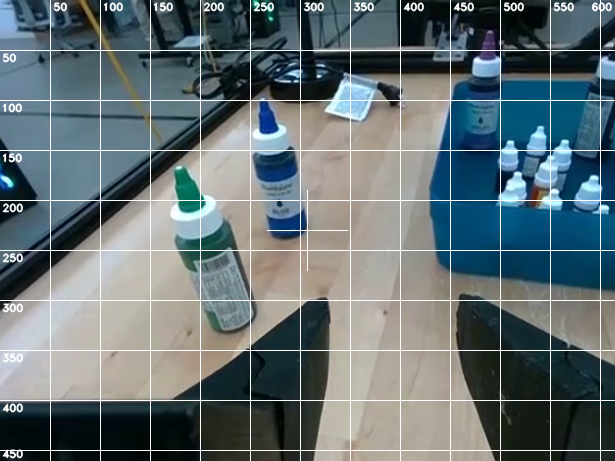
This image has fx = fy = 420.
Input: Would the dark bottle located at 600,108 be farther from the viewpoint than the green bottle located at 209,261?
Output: yes
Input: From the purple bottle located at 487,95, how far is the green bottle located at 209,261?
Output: 0.337 metres
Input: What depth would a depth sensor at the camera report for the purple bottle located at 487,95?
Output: 0.420 metres
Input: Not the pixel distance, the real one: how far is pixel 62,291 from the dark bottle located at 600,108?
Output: 0.530 metres
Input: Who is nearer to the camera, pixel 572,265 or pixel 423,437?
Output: pixel 423,437
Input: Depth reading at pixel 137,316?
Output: 0.334 metres
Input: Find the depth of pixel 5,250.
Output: 1.740 metres
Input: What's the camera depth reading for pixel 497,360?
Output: 0.078 metres
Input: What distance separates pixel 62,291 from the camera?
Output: 0.370 metres
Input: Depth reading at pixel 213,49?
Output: 3.481 metres
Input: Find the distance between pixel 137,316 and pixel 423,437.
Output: 0.229 metres
